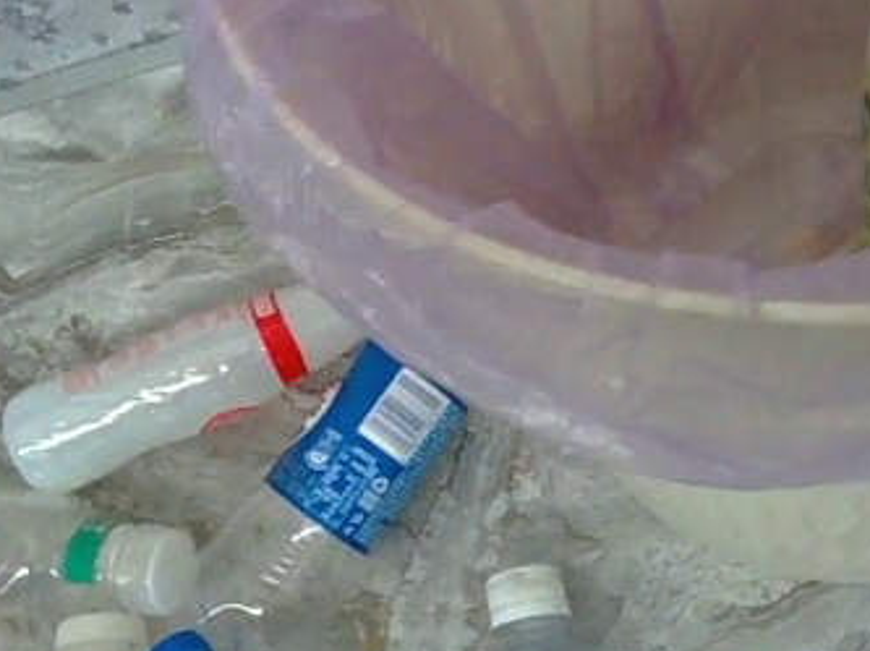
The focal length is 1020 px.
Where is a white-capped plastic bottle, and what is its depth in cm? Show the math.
Position in the image: (202, 372)
Endpoints: (158, 334), (201, 432)
Size in pixels = √((201 - 158)² + (432 - 334)²) = 107 px
Actual size ≈ 5.0 cm
Depth = focal length · actual size / size in pixels = 1020 · 5.0 / 107 = 47.7 cm
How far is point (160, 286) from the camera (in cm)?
56.1
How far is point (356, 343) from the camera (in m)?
0.479
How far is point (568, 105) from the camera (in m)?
0.379
